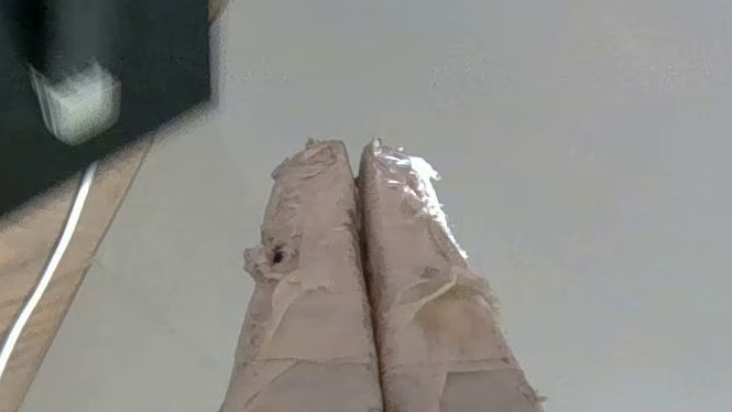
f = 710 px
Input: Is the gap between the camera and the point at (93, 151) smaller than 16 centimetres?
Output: no
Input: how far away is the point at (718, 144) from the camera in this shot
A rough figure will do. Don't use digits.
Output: forty-two centimetres
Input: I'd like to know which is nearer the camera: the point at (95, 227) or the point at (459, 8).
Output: the point at (459, 8)
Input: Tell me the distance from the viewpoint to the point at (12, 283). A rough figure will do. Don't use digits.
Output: fifty-three centimetres
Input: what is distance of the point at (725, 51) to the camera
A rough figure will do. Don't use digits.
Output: forty-two centimetres
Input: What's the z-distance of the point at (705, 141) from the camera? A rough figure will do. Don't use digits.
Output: forty-two centimetres
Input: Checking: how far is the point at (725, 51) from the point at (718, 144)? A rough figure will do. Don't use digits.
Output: five centimetres
